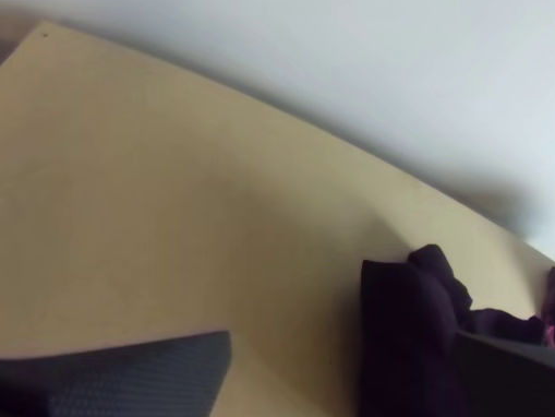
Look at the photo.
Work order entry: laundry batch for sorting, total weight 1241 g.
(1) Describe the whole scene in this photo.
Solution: A flat tan surface with a straight edge fills much of the view, with a plain pale area beyond it. A piece of dark purple fabric lies toward the lower right. Dark gripper fingers reach in from the bottom left and the right.
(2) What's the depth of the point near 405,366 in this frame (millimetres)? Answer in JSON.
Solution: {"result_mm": 325}
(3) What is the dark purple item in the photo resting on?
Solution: A flat tan surface
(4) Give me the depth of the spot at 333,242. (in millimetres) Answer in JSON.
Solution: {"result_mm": 437}
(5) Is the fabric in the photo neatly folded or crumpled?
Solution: It looks crumpled and bunched up.
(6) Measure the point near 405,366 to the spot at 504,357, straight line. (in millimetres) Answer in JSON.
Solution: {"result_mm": 293}
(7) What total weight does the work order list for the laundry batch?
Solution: The work order lists a total weight of 1241 g.
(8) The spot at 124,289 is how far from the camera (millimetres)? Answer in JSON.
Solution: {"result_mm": 309}
